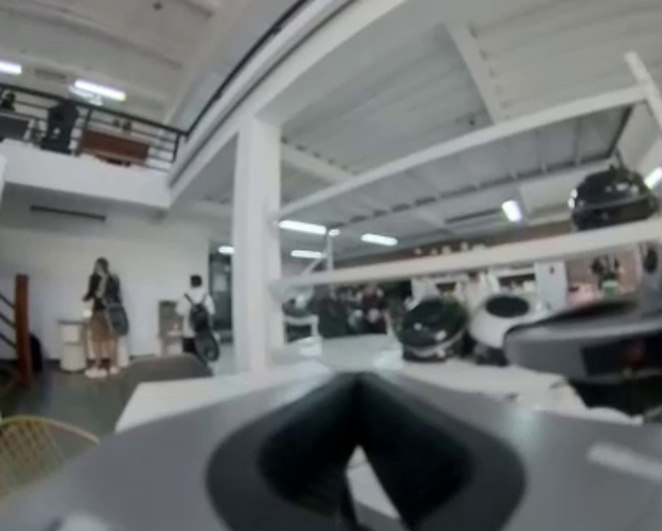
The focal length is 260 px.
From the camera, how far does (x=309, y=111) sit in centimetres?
205.2

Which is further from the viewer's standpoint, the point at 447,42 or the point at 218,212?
the point at 218,212

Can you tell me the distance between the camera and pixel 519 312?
83.8cm

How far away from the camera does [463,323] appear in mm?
1025

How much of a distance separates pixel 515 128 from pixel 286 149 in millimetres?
2247

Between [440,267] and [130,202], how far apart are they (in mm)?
3742

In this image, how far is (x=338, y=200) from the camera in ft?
4.468

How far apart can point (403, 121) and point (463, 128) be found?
0.647 m

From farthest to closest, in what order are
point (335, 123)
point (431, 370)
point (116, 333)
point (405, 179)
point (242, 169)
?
point (116, 333)
point (335, 123)
point (242, 169)
point (405, 179)
point (431, 370)

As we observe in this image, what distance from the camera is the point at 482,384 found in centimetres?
77.3

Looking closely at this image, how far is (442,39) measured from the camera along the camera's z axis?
4.171 ft

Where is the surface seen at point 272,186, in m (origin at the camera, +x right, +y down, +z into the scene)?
(-0.413, -0.542, 1.757)

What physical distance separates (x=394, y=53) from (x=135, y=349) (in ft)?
16.569

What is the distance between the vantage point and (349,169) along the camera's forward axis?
313.1 centimetres

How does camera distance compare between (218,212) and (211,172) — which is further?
(218,212)

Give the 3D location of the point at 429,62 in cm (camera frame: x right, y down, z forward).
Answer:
(68.9, -144.8, 147.5)

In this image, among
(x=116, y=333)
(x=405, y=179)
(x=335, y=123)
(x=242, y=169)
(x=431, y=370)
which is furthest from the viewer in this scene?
(x=116, y=333)

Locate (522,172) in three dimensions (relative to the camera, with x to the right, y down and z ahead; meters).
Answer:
(0.965, -0.458, 1.076)

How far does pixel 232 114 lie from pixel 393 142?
5.319ft

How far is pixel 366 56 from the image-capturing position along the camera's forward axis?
1.202m

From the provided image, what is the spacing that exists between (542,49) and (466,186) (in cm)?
133.3

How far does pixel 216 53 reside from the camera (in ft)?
11.102
